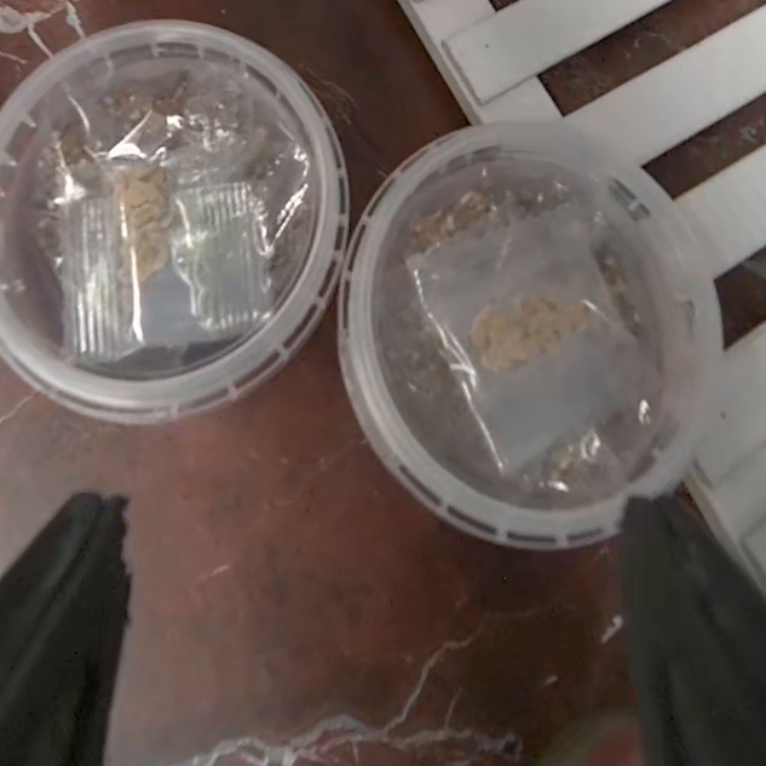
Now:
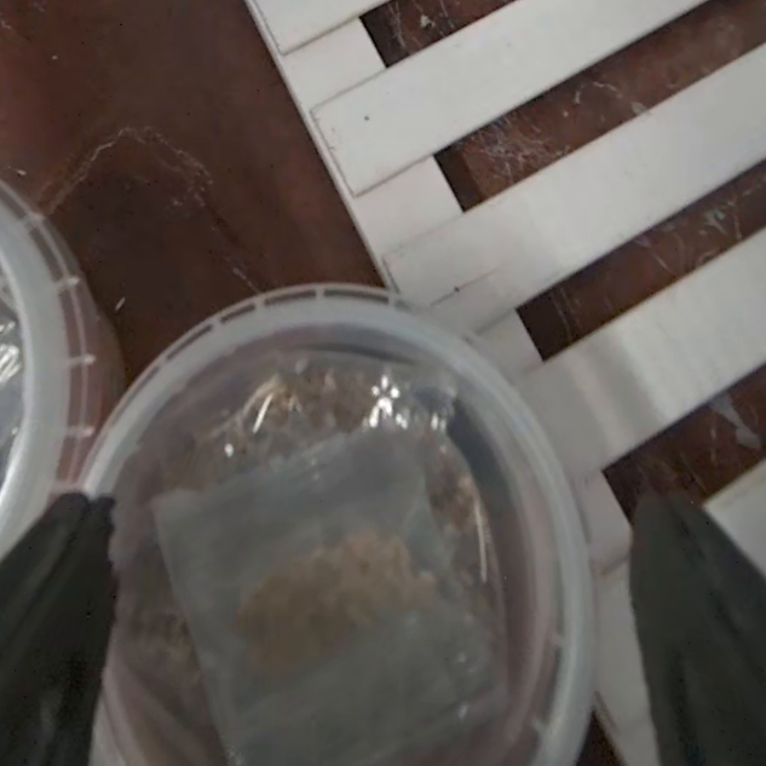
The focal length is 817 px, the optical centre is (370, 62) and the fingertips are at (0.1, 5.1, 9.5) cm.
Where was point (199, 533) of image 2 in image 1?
[441, 280]
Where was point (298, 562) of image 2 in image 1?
[508, 302]
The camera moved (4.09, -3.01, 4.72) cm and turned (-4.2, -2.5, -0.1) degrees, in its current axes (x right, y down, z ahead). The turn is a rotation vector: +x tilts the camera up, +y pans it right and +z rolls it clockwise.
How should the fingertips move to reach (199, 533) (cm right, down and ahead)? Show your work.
Same point in image 1: (441, 280)
Lens distortion: small
With the camera's turn undone = (441, 280) rotated by (4.2, 2.5, 0.1) degrees = (475, 218)
Disparity in y = 218 - 533 = -315 px
Pixels from centre = 218 - 62 = 156 px
Depth = (focal length * move down - pixels from centre * move ahead) / disparity = (817 * (-3.01) - 156 * 4.72) / (-315) = (-2459.17 - 736.32) / (-315) = -3195.49 / (-315) = 10.1 cm
Right of the camera: about -2.1 cm
Down from the camera: about 5.4 cm
From the fingertips = (right, down, depth) - fingertips = (-2.1, 5.4, 10.1) - (0.1, 5.1, 9.5) = (-2.2, 0.3, 0.6) cm
Is that point where the fingertips would close? maybe
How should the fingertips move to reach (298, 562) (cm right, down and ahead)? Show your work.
Same point in image 1: (508, 302)
Lens distortion: small
With the camera's turn undone = (508, 302) rotated by (4.2, 2.5, 0.1) degrees = (542, 240)
Disparity in y = 240 - 562 = -322 px
Pixels from centre = 240 - 62 = 178 px
Depth = (focal length * move down - pixels from centre * move ahead) / disparity = (817 * (-3.01) - 178 * 4.72) / (-322) = (-2459.17 - 840.16) / (-322) = -3299.33 / (-322) = 10.2 cm
Right of the camera: about -0.9 cm
Down from the camera: about 5.8 cm
From the fingertips = (right, down, depth) - fingertips = (-0.9, 5.8, 10.2) - (0.1, 5.1, 9.5) = (-1.0, 0.7, 0.7) cm
Is that point where the fingertips would close? yes
